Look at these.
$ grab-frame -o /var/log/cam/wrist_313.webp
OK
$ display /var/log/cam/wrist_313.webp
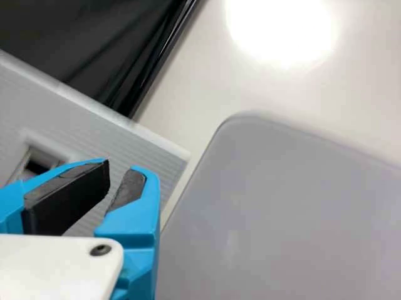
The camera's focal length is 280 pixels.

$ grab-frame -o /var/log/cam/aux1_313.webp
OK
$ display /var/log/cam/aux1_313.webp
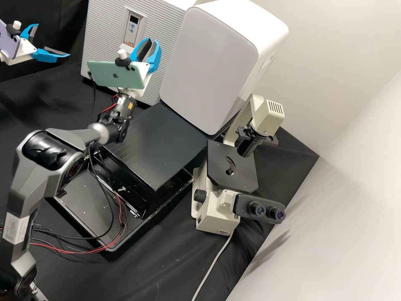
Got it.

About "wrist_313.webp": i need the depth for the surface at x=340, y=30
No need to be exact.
73 cm

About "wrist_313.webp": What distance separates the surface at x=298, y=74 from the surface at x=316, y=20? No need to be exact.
16 cm

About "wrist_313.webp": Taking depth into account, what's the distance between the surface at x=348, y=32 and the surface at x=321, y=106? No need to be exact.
21 cm

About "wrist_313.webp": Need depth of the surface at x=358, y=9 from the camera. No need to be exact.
73 cm

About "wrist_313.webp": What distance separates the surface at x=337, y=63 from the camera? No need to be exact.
71 cm

